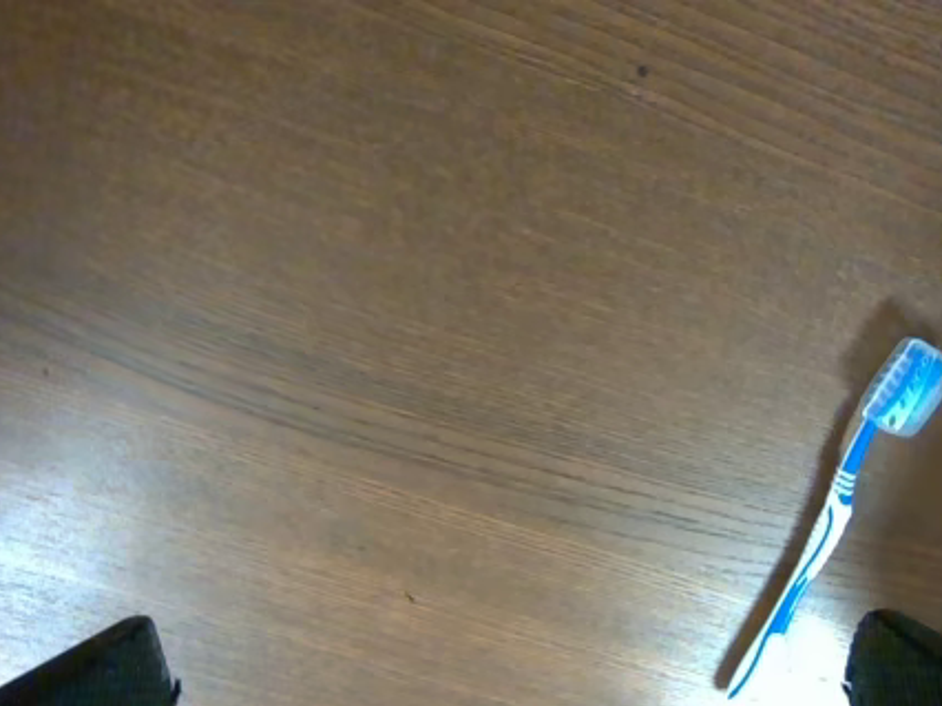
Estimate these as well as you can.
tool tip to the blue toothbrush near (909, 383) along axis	18.2 centimeters
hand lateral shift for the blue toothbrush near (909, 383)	Right 15.3 centimeters
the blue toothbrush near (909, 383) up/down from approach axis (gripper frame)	Down 4.5 centimeters
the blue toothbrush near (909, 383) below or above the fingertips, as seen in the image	Above
